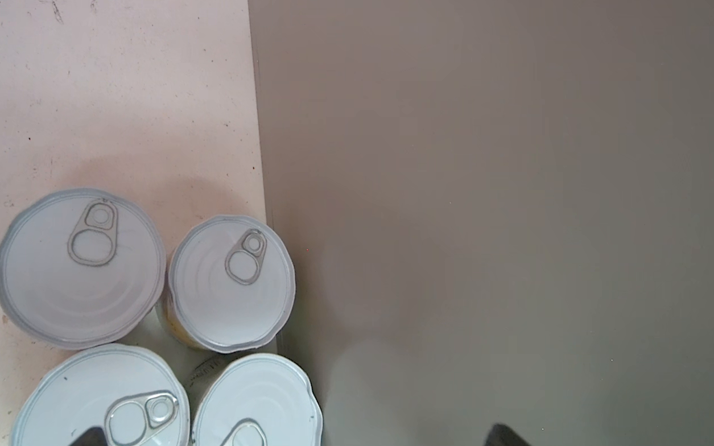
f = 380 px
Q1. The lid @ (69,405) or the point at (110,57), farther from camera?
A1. The point at (110,57) is the farther one.

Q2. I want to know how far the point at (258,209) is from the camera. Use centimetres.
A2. Depth: 29.7 cm.

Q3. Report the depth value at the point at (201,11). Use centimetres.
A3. I'd say 31.4 cm.

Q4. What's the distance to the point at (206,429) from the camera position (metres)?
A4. It's 0.182 m away.

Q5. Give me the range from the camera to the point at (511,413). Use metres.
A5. It's about 0.133 m away.

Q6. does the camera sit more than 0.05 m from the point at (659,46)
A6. yep

